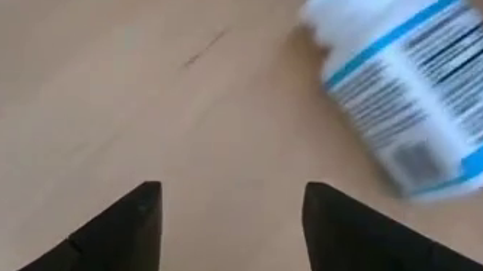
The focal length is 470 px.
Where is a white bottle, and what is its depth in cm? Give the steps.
Location: (428, 92)
Opposite edges: (354, 125), (482, 19)
Apparent size = sqrt((482 - 354)^2 + (125 - 19)^2) = 166 px
Physical size: about 5.5 cm
Depth = focal length * physical size / apparent size = 470 * 5.5 / 166 = 15.6 cm
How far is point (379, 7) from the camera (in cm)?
15.3
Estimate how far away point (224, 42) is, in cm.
17.9
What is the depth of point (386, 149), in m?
0.16
